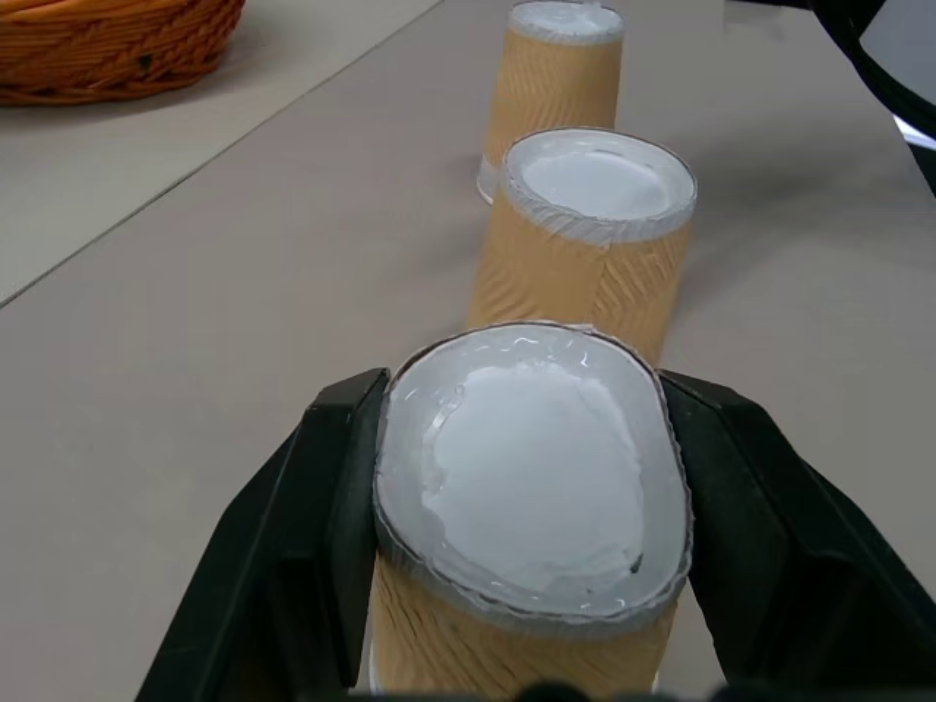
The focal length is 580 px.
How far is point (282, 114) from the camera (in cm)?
34.1
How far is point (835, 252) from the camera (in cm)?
26.8
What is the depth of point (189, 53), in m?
0.349
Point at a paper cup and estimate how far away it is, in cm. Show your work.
Pixel: (531, 497)
Edges: (375, 506), (688, 513)
Span in pixels = sqrt((688 - 375)^2 + (513 - 506)^2) = 313 px
True span ≈ 4.2 cm
Depth = focal length * true span / span in pixels = 580 * 4.2 / 313 = 7.8 cm
